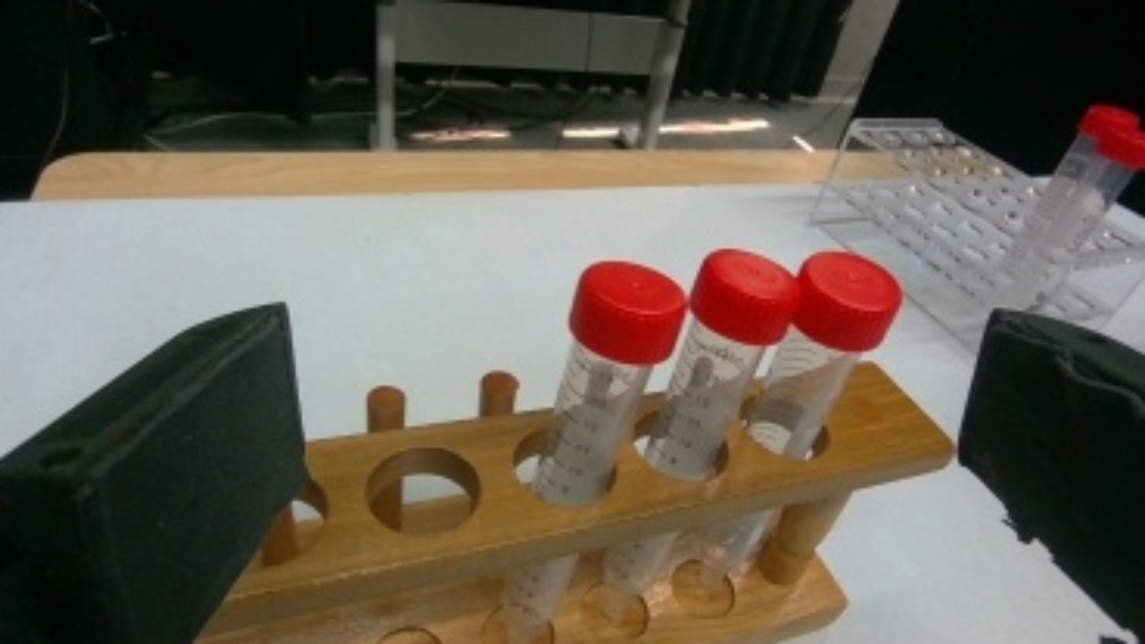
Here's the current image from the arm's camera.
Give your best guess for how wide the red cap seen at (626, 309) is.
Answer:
1.9 cm
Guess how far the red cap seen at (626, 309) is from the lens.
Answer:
11.8 cm
